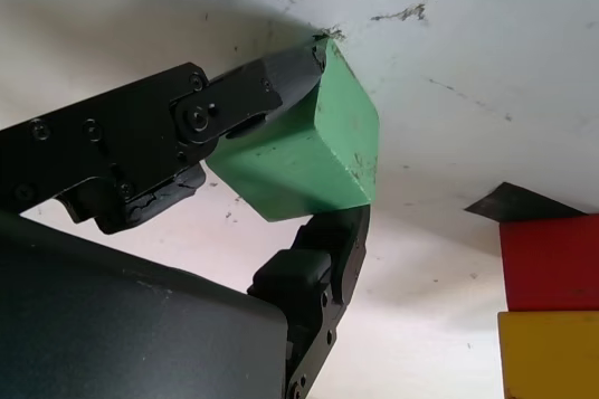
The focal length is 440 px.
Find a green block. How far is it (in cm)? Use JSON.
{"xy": [310, 163], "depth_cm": 15.0}
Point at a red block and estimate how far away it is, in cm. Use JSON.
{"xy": [550, 256], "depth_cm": 20.7}
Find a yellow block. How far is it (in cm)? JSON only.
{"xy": [550, 348], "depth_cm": 19.0}
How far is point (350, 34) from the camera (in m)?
0.159
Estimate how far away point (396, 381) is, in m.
0.482
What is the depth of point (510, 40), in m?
0.149
